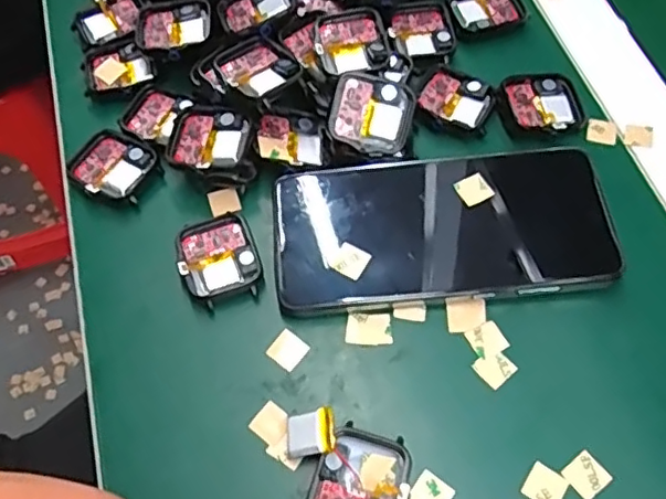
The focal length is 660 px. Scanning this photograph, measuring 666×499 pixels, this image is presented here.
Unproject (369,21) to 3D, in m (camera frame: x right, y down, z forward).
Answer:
(0.020, -0.124, 0.360)

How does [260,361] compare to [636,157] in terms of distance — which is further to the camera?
[636,157]

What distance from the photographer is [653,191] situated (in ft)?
1.131

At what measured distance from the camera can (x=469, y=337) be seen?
12.19 inches

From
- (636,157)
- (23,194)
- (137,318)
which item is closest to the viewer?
(137,318)

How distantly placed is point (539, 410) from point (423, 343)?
2.31 inches

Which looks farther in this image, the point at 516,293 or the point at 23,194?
the point at 23,194

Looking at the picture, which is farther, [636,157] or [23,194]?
[23,194]

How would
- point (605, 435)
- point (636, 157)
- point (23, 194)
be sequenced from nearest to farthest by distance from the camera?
point (605, 435) < point (636, 157) < point (23, 194)

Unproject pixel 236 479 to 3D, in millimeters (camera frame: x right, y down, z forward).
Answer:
(-42, 100, 284)

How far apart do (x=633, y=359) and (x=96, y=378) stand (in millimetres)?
249

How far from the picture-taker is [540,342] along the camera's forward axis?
308mm

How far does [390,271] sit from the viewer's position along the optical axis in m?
0.317

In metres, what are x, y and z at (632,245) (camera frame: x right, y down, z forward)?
(0.148, -0.002, 0.327)

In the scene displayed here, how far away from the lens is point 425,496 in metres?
0.277

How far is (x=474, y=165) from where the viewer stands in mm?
341

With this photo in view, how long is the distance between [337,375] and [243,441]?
0.051 metres

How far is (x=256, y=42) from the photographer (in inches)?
14.10

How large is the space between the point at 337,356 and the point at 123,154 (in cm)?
16.4

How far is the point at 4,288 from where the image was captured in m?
1.129

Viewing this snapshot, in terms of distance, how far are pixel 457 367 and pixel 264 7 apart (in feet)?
0.732

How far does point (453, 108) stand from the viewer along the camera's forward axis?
14.40 inches

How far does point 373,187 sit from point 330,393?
0.355 feet
